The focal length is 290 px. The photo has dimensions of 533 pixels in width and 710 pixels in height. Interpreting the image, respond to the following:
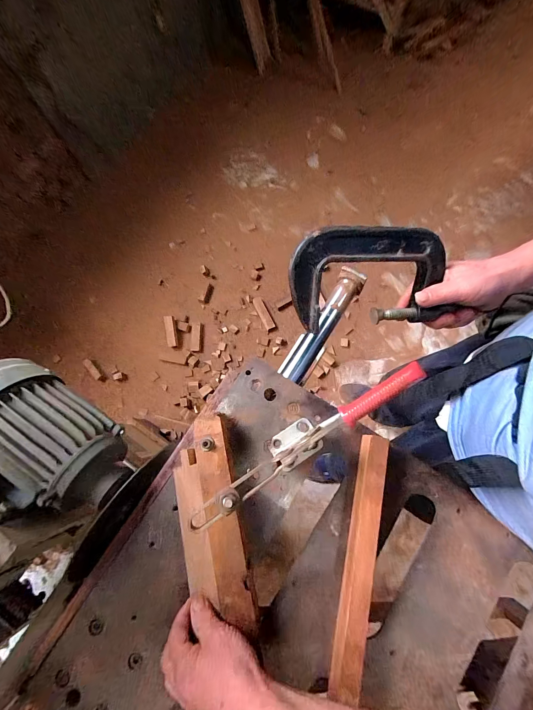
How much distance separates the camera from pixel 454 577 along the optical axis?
0.365 metres

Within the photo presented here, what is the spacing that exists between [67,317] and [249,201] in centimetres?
109.6

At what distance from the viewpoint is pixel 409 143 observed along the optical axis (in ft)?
5.686

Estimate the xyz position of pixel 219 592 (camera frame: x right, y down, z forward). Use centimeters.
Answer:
(-5.5, 28.1, 33.2)

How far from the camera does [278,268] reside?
4.743 feet

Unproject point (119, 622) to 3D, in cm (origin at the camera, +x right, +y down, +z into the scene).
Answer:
(-18.9, 34.5, 36.0)

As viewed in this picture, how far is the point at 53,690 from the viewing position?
33.7cm

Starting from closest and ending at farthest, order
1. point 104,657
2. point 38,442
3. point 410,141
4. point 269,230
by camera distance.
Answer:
point 104,657 → point 38,442 → point 269,230 → point 410,141

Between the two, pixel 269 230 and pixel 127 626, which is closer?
pixel 127 626

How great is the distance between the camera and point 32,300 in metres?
1.310

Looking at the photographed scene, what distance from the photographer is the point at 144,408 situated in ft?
4.139

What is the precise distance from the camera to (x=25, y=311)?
50.40 inches

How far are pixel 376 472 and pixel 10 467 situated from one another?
1.698 feet

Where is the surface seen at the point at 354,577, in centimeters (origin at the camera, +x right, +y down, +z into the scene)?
(10.5, 26.8, 33.8)

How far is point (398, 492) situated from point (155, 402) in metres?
1.108

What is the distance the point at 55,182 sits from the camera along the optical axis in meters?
1.417

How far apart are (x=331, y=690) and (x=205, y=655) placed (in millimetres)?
173

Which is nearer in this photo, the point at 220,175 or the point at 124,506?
the point at 124,506

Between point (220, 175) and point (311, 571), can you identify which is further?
point (220, 175)

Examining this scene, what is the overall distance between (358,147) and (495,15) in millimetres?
1044

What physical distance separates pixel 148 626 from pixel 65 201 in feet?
5.978

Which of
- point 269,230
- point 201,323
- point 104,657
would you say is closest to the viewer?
point 104,657

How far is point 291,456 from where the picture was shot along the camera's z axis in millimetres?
306
